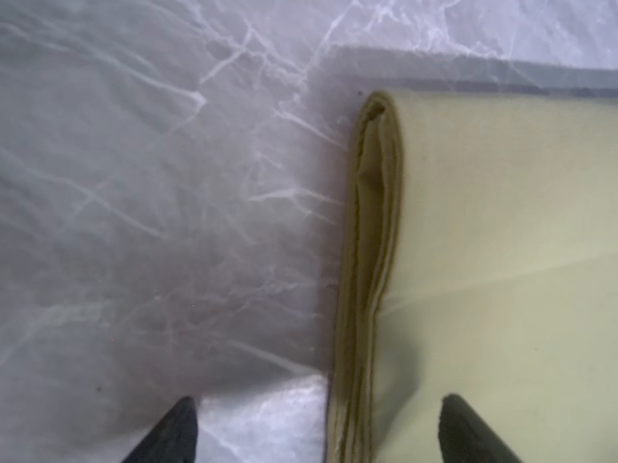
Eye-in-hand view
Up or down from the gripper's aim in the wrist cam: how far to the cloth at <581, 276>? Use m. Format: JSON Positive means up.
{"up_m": 0.018}
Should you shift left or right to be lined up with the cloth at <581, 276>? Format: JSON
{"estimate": "right"}
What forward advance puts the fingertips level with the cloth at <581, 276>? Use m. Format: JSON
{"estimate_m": 0.036}
